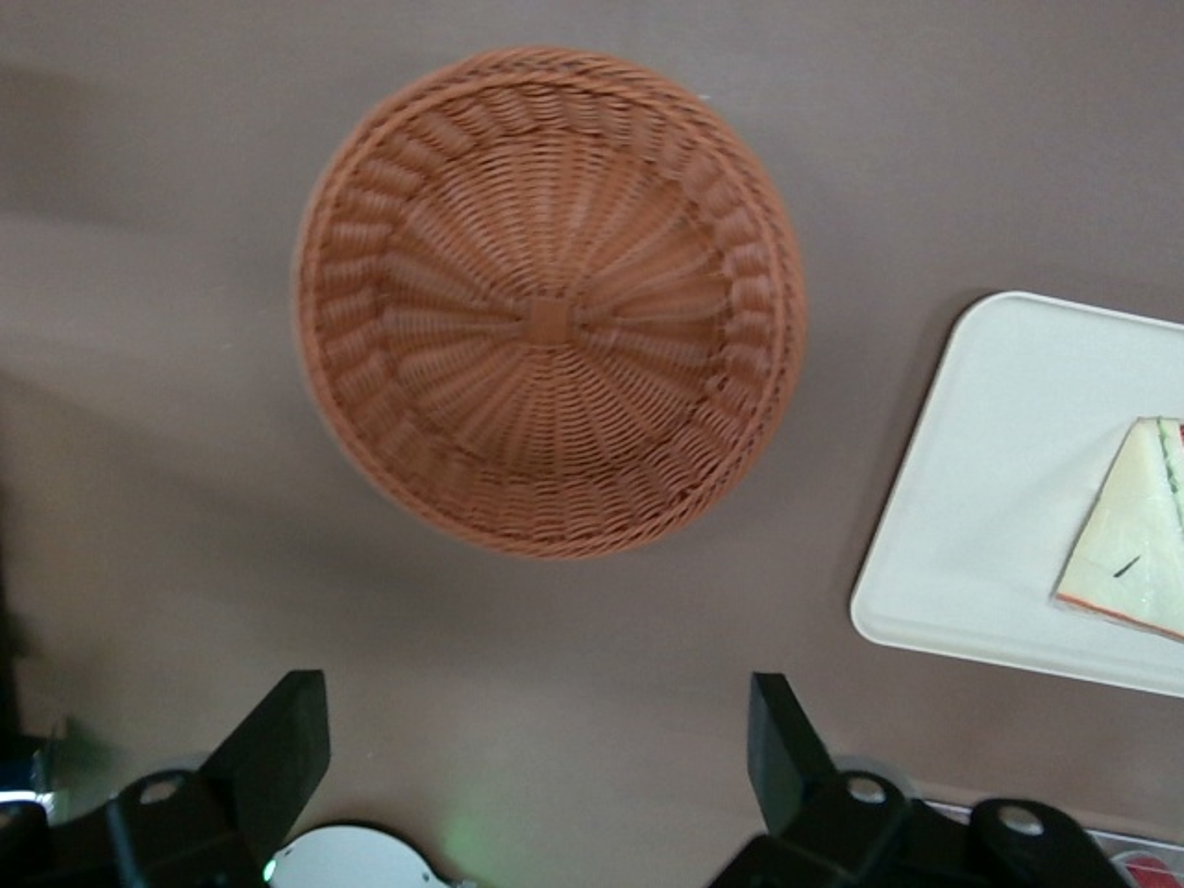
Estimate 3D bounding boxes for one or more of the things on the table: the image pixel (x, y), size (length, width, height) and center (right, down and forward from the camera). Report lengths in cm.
1. brown wicker basket: [550, 302], [28.2, 27.9, 6.0], [-2.5, -7.2, 43.6] cm

